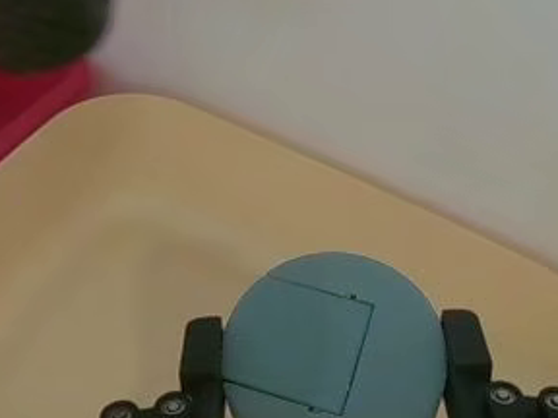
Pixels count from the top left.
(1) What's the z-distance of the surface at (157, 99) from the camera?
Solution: It's about 39.7 centimeters away.
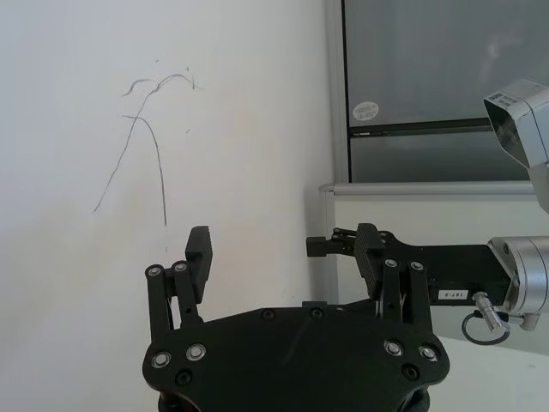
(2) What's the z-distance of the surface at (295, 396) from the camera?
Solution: It's about 10.3 centimeters away.
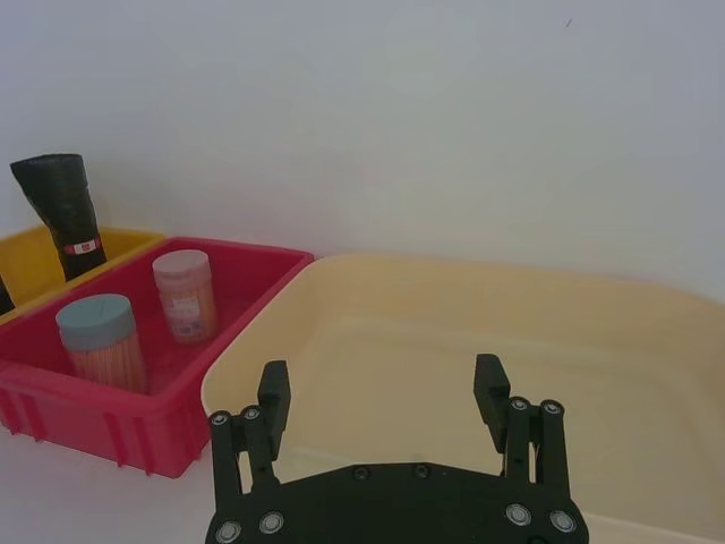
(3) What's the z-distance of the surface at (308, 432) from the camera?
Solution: It's about 33.1 centimeters away.
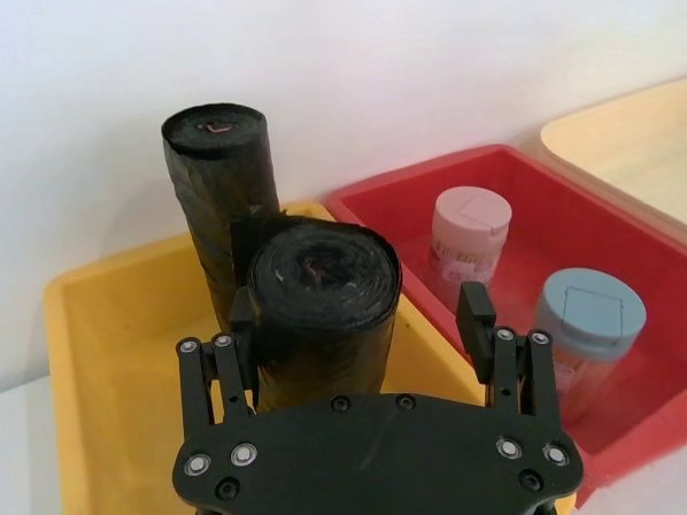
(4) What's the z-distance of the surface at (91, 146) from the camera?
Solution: It's about 23.0 centimeters away.
